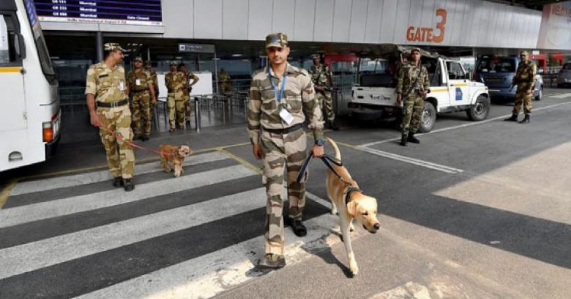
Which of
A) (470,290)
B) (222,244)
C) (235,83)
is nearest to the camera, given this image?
(470,290)

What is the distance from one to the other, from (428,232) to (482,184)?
2195mm

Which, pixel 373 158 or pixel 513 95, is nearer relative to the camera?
pixel 373 158

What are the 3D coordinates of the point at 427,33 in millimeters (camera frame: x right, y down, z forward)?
(6781, -5550, 17234)

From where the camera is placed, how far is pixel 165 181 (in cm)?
592

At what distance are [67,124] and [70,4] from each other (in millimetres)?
5552

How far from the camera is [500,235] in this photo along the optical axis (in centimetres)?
394

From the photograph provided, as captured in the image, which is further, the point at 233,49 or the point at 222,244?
the point at 233,49

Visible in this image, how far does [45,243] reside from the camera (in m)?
3.87

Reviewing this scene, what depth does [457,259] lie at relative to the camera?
11.3 feet

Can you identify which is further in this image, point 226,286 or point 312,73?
point 312,73

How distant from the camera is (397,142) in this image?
336 inches

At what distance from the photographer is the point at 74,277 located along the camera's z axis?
3.23 metres

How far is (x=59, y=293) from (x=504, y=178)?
20.3 feet

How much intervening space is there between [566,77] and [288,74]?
2694 centimetres

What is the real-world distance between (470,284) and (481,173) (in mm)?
3621

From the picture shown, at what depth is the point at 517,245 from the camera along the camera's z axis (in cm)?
371

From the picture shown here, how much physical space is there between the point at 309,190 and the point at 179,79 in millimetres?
6774

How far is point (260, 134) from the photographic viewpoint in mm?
3434

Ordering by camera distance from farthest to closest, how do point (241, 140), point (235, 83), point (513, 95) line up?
point (235, 83), point (513, 95), point (241, 140)

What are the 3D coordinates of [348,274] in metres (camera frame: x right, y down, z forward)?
(0.56, 1.11, 3.20)

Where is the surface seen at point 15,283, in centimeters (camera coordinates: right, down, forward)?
(-236, 117, 315)

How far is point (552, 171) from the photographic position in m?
6.21
